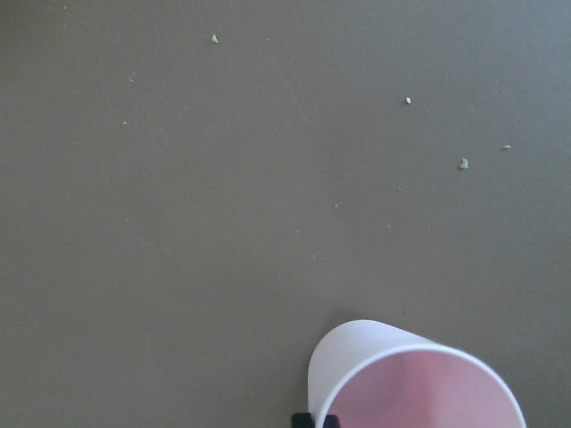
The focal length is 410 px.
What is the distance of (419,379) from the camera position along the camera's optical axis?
0.724 feet

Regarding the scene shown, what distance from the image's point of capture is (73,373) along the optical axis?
211 mm

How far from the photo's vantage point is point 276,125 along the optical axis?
230 mm

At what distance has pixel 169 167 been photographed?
22.3 centimetres

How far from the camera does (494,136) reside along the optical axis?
24.0 cm

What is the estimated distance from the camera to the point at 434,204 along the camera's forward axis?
23.4 cm

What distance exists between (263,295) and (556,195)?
0.179 meters

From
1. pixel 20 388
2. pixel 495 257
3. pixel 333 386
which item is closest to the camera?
pixel 333 386

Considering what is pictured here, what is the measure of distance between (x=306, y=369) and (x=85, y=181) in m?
0.154

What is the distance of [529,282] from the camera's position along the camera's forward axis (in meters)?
0.235

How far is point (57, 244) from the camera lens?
0.706 feet

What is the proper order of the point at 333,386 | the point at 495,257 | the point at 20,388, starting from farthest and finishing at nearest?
the point at 495,257
the point at 20,388
the point at 333,386

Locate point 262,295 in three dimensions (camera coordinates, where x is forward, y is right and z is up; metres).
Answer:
(0.222, -0.012, -0.043)

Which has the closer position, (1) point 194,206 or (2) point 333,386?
(2) point 333,386

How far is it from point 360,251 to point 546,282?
11.0 centimetres

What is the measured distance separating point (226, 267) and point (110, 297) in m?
0.062

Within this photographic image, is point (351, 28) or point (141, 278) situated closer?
point (141, 278)

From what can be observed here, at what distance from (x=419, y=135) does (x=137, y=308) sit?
18.1 cm

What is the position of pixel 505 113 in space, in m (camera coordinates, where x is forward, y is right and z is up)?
(0.242, 0.128, 0.060)

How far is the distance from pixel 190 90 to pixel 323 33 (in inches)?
3.23

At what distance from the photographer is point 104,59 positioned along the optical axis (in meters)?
0.224

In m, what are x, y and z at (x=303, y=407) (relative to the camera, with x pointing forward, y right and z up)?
(0.220, 0.010, -0.102)
